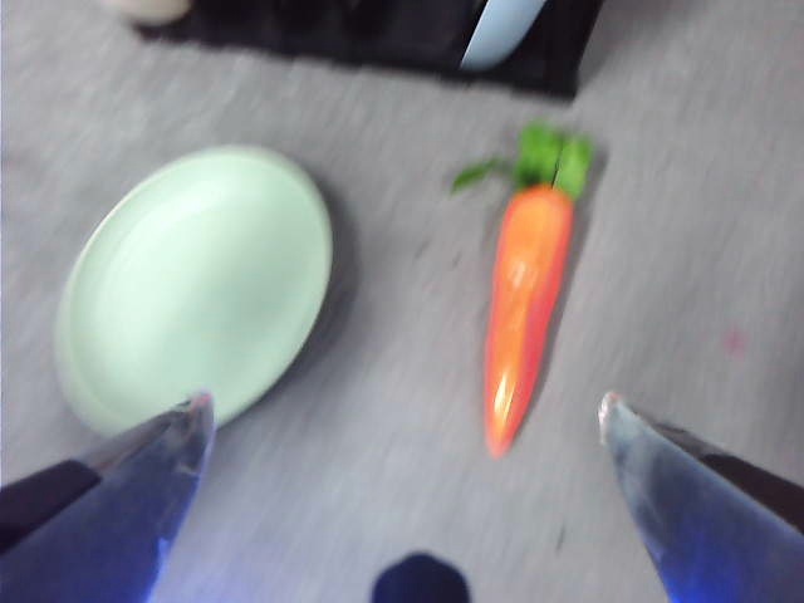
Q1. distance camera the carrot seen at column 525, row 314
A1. About 30.2 centimetres.

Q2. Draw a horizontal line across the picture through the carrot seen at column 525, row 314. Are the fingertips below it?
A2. Yes.

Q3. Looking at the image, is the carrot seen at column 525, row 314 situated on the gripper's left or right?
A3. Right.

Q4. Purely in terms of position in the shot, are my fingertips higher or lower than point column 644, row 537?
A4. Higher.

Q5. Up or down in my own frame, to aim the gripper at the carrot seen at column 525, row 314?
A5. Down.

